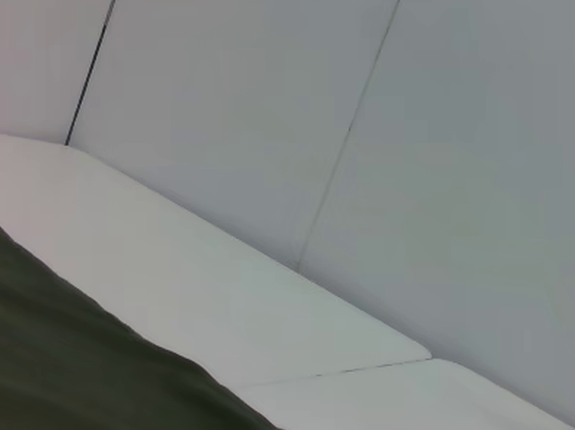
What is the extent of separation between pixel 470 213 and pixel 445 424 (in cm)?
25.9

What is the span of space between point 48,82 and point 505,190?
0.562m

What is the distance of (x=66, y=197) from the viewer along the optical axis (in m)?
0.895

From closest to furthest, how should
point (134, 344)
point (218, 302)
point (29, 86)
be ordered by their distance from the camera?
point (134, 344)
point (218, 302)
point (29, 86)

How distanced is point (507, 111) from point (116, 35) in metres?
0.509

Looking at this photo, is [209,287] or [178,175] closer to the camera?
[209,287]

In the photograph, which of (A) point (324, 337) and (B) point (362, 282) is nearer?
(A) point (324, 337)

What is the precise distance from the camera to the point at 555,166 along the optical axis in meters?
0.815

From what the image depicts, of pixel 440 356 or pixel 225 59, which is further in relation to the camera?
pixel 225 59

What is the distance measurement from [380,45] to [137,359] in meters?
0.484

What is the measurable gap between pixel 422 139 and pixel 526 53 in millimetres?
131

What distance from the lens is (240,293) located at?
2.624ft

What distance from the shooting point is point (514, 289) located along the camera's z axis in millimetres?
828

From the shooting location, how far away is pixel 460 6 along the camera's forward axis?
87.5 cm

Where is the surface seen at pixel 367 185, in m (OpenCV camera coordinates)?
(0.083, -0.031, 0.922)

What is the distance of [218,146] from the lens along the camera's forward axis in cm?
102.8

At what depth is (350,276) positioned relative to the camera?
925 millimetres

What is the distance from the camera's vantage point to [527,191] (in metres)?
0.828

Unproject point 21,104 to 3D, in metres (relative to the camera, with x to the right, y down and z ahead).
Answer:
(-0.308, -0.129, 1.063)

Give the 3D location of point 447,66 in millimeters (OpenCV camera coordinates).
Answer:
(159, -149, 881)

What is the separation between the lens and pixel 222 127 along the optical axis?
3.364ft

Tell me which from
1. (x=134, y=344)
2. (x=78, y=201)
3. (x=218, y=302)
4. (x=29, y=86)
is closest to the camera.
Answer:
(x=134, y=344)

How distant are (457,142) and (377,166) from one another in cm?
9.1
